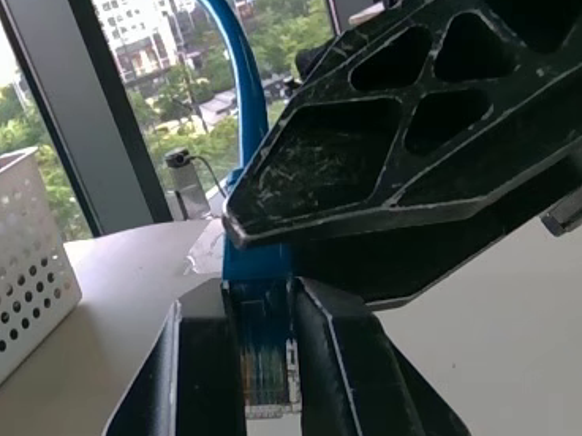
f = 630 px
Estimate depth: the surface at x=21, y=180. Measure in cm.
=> 46.2cm.
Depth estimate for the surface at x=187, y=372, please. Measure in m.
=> 0.068m.
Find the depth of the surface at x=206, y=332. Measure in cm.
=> 7.5cm.
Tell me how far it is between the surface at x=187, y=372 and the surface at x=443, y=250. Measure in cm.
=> 5.7cm.
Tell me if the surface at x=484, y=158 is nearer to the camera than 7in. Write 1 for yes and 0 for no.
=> 1
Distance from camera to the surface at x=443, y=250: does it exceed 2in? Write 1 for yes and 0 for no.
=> 1
